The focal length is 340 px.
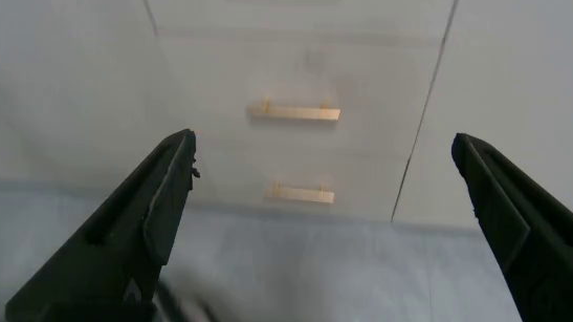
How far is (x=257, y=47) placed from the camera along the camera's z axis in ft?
1.57

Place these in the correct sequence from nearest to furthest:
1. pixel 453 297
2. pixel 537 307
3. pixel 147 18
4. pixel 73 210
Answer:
pixel 537 307 < pixel 147 18 < pixel 453 297 < pixel 73 210

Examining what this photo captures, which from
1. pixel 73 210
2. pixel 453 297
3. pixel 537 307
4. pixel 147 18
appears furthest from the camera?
pixel 73 210

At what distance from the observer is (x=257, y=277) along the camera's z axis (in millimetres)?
782

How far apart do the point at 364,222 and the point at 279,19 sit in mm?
548

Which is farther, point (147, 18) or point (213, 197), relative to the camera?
point (213, 197)

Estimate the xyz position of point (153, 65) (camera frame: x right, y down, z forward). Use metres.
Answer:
(-0.207, -0.150, 0.541)

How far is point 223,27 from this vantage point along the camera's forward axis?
46.3cm

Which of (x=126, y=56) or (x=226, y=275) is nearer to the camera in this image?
(x=126, y=56)

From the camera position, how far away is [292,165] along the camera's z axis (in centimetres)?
68.6

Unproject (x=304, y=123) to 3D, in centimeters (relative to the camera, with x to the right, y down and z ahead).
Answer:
(3.1, -6.5, 58.5)

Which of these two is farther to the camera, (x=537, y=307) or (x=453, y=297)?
(x=453, y=297)

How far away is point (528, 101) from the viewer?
18.48 inches

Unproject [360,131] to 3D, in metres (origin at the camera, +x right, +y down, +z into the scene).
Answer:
(0.127, -0.050, 0.577)

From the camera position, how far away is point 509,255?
9.7cm

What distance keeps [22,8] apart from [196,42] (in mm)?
257

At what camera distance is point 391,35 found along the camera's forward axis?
0.43 metres

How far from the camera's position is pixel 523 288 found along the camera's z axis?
93 millimetres

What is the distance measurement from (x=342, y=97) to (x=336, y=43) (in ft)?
0.31

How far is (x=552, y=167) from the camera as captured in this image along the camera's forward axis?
0.57 m

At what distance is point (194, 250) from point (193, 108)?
0.39 m

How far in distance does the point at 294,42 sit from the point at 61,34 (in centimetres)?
36.0

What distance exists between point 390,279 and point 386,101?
41.8 cm
